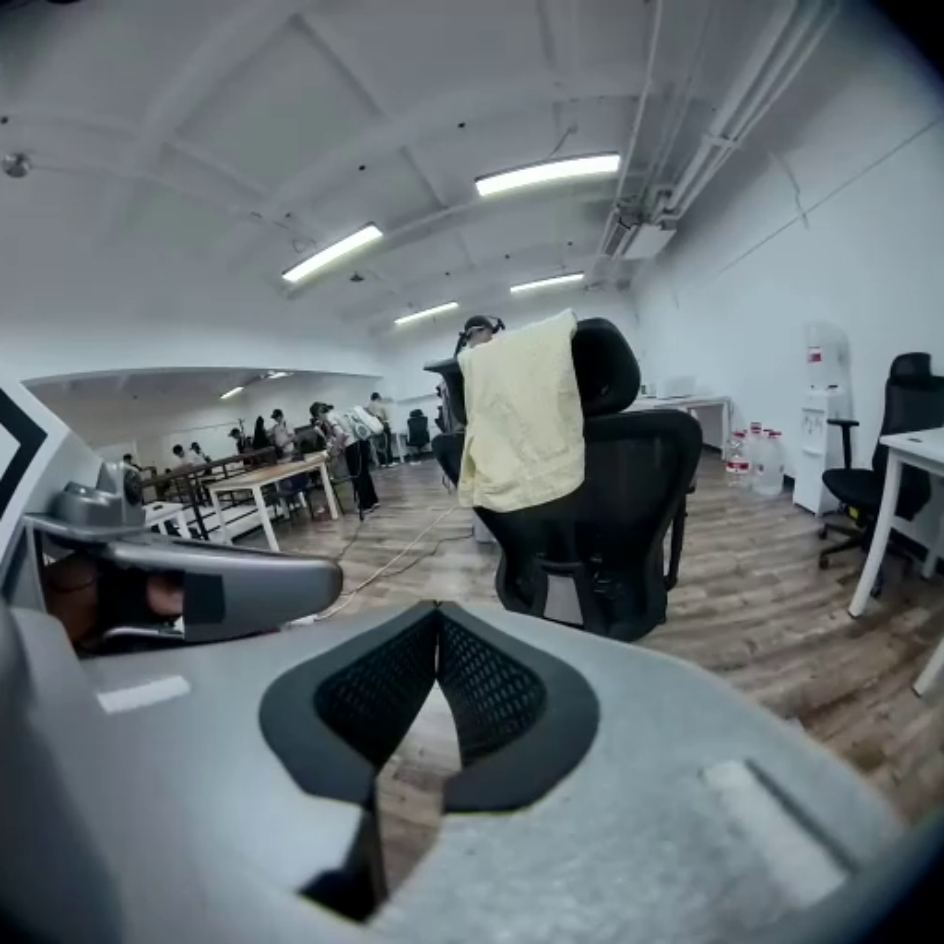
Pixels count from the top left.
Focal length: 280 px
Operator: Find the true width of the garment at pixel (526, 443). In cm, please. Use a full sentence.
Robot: To fit around the garment at pixel (526, 443), the fingers should spread 12.7 cm.
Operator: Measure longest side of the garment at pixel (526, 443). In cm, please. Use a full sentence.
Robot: Measured end to end, the garment at pixel (526, 443) is approximately 19.4 cm.
